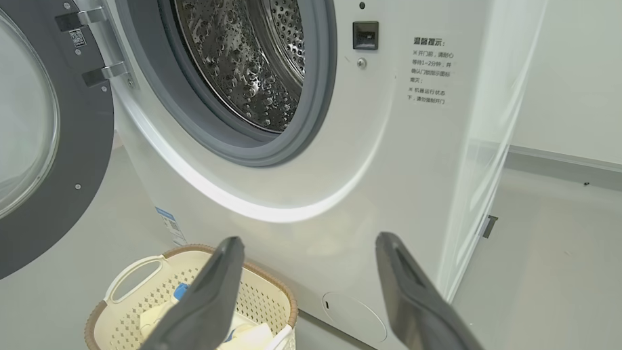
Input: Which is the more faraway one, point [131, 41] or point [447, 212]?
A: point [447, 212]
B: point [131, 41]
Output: B
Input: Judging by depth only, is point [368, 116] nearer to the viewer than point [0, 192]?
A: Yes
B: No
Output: A
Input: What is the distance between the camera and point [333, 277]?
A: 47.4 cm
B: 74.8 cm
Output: A
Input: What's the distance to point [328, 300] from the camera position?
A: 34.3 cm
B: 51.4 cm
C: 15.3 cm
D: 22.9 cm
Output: B
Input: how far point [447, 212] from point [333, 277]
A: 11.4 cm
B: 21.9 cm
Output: B
